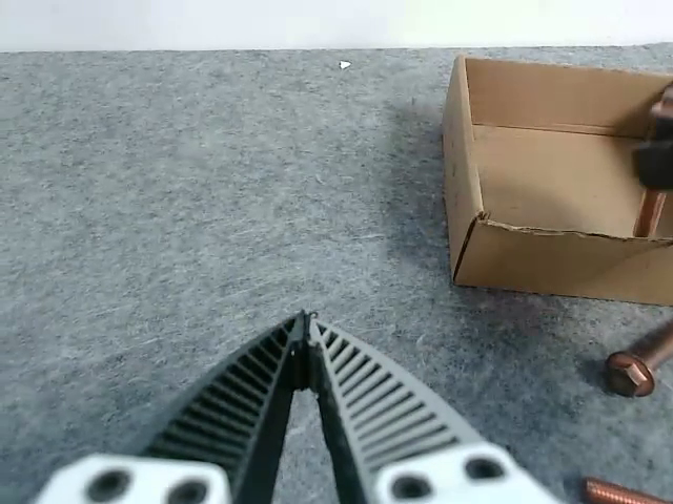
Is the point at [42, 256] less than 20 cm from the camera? no
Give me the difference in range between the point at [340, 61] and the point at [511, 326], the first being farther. 17.8 cm
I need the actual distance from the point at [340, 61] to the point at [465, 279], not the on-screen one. 25.3 cm
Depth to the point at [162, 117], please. 34.7 cm
